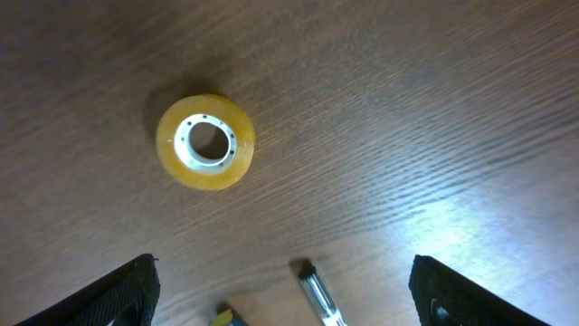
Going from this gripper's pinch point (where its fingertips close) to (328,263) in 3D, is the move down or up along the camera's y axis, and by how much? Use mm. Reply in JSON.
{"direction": "down", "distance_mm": 41}

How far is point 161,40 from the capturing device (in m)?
0.17

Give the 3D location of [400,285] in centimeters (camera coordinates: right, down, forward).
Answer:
(8.8, 9.6, 22.6)

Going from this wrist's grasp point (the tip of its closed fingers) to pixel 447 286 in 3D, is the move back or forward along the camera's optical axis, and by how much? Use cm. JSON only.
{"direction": "back", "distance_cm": 2.0}

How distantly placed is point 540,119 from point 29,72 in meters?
0.32

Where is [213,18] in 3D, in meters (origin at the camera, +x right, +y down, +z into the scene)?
(-0.043, -0.083, 0.168)

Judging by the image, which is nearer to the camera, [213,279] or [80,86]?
[80,86]

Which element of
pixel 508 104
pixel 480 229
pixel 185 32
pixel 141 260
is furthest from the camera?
pixel 480 229

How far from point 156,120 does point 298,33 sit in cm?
10.2

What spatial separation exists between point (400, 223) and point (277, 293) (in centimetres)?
10.6

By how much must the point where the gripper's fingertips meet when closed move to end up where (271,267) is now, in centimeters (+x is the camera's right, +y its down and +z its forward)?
(-1.1, 4.3, 12.1)

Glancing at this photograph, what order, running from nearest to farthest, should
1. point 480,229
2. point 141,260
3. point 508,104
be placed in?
1. point 141,260
2. point 508,104
3. point 480,229

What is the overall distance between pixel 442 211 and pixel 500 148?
5.7 cm

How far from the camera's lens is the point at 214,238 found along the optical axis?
8.16 inches

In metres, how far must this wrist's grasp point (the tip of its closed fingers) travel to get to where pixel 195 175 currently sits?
0.10

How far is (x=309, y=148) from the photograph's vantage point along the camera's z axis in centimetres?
19.2

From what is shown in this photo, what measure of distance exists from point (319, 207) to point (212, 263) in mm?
88

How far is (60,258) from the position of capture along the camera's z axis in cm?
20.5

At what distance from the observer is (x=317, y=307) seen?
21.4 centimetres

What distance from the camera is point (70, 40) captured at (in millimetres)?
168

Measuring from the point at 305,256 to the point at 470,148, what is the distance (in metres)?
0.14

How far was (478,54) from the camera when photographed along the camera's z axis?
182mm

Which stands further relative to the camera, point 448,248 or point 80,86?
point 448,248

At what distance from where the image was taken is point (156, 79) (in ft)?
0.58

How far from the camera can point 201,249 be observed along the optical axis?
20.9 cm

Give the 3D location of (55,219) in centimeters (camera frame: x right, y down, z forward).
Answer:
(-15.7, 3.9, 19.7)
